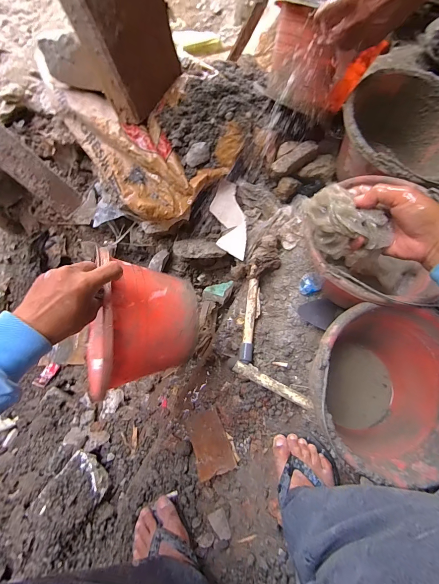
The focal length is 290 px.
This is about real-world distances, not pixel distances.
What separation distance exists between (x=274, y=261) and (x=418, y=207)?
337 mm

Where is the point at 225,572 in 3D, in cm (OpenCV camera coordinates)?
(1.0, 48.6, 50.0)

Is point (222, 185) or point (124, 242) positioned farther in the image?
point (124, 242)

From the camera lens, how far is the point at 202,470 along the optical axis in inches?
22.96

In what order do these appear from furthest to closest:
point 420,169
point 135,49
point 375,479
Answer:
point 420,169 > point 135,49 > point 375,479

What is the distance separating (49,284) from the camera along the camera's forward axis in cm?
33.3

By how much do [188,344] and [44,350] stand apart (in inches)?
8.59

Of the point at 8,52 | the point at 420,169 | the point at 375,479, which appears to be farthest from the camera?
the point at 8,52

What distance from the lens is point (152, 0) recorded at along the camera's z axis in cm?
57.1

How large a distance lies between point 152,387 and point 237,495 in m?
0.353

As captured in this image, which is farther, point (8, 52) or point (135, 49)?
point (8, 52)

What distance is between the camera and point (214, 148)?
67.6 centimetres

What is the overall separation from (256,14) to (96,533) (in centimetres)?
162.8

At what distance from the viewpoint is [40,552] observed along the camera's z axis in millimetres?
543

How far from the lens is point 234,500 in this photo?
0.555 metres

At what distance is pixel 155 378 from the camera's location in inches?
31.86

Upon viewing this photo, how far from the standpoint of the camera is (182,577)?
0.441 meters

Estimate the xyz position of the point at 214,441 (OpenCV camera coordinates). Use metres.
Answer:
(-0.010, 0.307, 0.591)

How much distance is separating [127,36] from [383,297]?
66.6 centimetres

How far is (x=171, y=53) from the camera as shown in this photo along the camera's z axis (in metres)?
0.664

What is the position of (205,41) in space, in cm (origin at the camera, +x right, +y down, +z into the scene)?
(-6.9, -121.4, 139.9)

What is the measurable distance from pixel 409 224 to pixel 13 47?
7.322 feet

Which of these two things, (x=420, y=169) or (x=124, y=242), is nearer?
(x=420, y=169)
